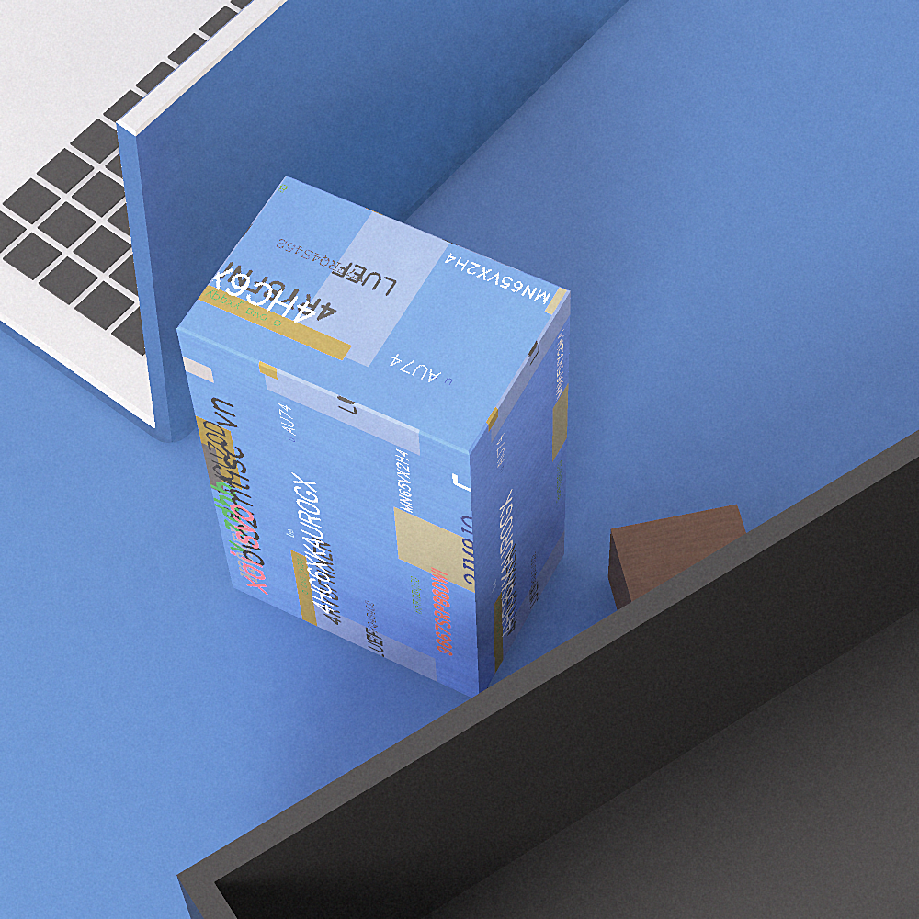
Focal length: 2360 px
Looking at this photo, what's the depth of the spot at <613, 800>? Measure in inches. 31.0 in
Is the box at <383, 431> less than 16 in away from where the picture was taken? no
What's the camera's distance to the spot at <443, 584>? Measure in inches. 29.6 in
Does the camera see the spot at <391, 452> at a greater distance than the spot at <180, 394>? no
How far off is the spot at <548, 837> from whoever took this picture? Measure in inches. 30.7 in
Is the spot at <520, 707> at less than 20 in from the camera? no
